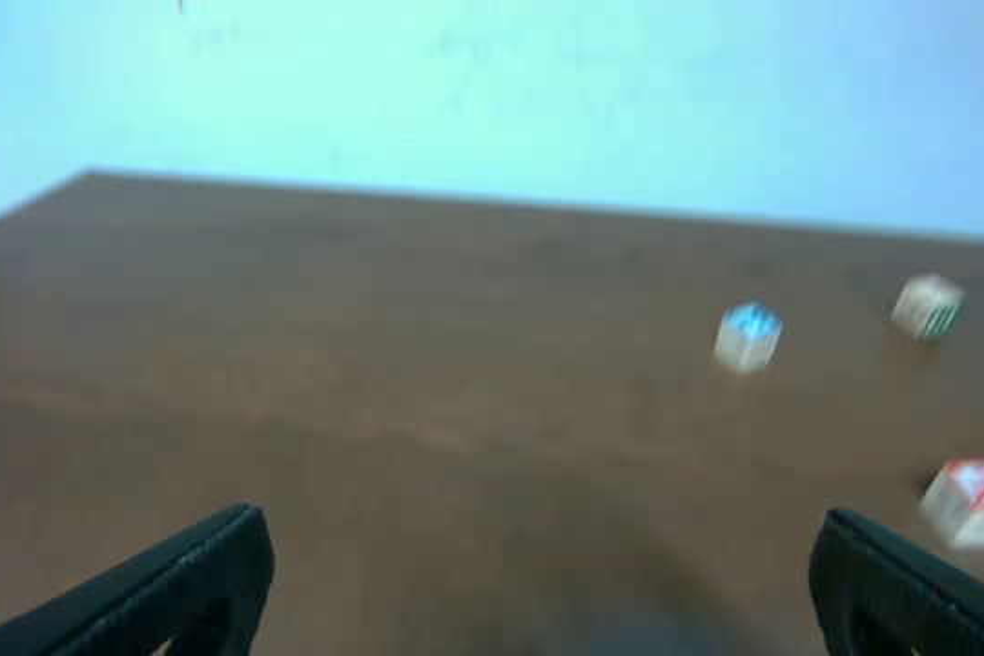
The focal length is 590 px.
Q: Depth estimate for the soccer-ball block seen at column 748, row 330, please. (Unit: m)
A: 0.409 m
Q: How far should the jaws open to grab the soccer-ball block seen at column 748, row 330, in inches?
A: 1.5 in
